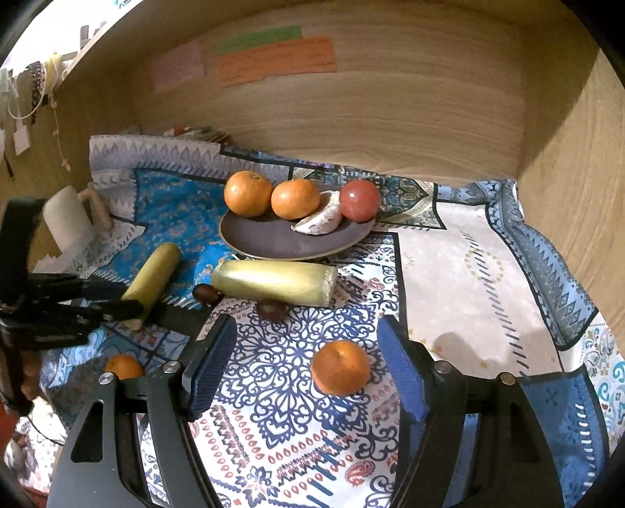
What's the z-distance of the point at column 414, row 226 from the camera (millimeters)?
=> Somewhere near 291mm.
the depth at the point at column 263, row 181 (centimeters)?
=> I'd estimate 29.6cm.
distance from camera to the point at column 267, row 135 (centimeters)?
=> I'd say 37.4cm.
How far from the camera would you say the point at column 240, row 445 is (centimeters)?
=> It's about 11.0cm away.
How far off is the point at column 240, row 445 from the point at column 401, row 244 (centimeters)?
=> Just about 24.6cm.
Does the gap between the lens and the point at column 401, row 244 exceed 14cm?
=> yes
